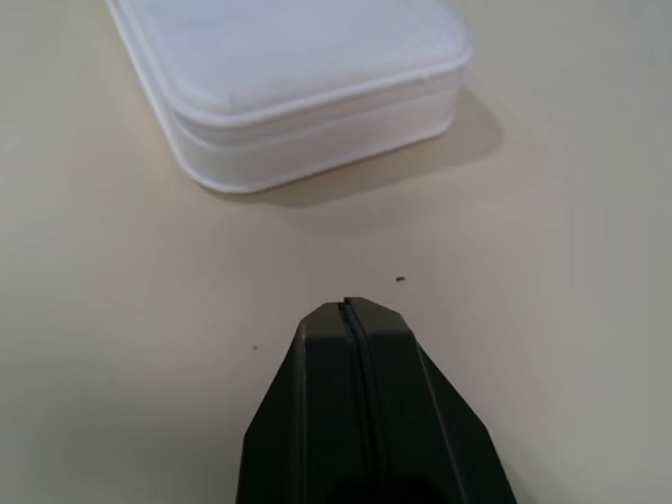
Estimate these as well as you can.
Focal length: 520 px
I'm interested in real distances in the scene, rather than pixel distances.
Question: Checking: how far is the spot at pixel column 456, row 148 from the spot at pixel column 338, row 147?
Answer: Roughly 42 millimetres.

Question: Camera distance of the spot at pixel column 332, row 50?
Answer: Roughly 119 millimetres.

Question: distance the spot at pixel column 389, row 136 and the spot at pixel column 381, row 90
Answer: Roughly 18 millimetres.

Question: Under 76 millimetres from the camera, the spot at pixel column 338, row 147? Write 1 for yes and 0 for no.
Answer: 0

